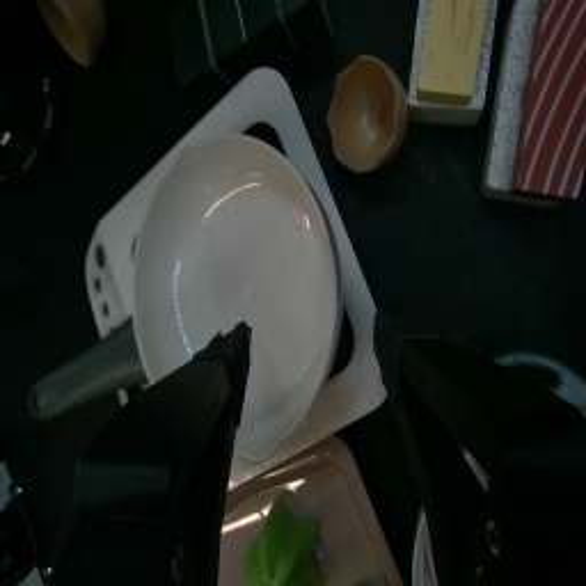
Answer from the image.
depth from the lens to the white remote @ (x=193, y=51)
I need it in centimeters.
I'd need a view that shows the white remote, and this one doesn't.
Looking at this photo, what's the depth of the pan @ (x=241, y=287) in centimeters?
Roughly 20.0 centimetres from the viewpoint.
